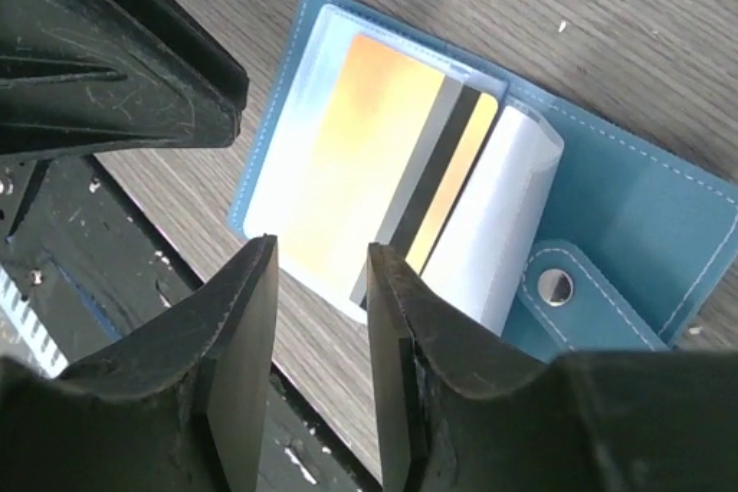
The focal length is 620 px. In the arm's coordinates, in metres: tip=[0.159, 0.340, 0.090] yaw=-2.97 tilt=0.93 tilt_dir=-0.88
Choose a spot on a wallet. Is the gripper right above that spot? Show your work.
Wallet: pixel (645, 226)
Where the gripper would land: (427, 219)
Offset right in the picture ≈ 0.064 m
Offset up in the picture ≈ 0.006 m
Picture right, in the arm's axes = (cos(yaw), sin(yaw)) = (cos(-2.97), sin(-2.97)) = (-0.985, -0.171)
Picture up, in the arm's axes = (-sin(yaw), cos(yaw)) = (0.171, -0.985)
Move = offset right × picture right + offset up × picture up = 0.064 × (-0.985, -0.171) + 0.006 × (0.171, -0.985) = (-0.062, -0.017) m
New position = tip + move = (0.159, 0.340) + (-0.062, -0.017) = (0.097, 0.323) m
Length of the move = √((-0.062)² + (-0.017)²) = 0.064 m
Lined up (within 0.02 m)? 0.064 ≥ 0.02, so no
